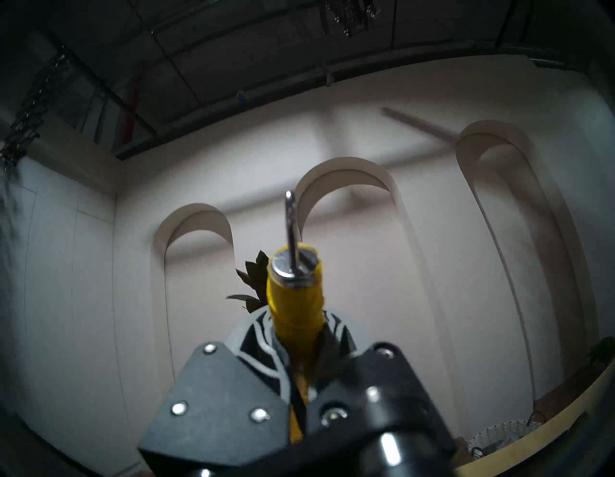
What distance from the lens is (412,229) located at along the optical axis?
1591mm

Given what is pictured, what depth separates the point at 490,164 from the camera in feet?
5.713

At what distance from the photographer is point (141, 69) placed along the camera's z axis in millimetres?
2825

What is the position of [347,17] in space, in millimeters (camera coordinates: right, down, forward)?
(184, -905, 820)

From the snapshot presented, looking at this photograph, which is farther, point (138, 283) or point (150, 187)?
point (150, 187)

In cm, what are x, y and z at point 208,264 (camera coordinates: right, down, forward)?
(-80.7, 23.8, 197.7)

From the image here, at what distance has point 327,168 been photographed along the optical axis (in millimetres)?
1908

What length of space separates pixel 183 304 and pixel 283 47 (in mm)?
3524

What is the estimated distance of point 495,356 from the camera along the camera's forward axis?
1.227 m

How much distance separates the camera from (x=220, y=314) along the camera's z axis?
1831 millimetres

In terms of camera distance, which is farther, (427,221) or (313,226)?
(313,226)

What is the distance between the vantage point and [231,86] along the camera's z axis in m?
3.506

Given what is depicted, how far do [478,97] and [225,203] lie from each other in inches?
93.05

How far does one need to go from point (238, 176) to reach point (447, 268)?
5.609 ft

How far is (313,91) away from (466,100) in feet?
4.437

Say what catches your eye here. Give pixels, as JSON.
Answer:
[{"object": "knife", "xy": [295, 299]}]

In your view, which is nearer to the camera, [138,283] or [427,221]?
[427,221]

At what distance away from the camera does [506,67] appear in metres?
1.757
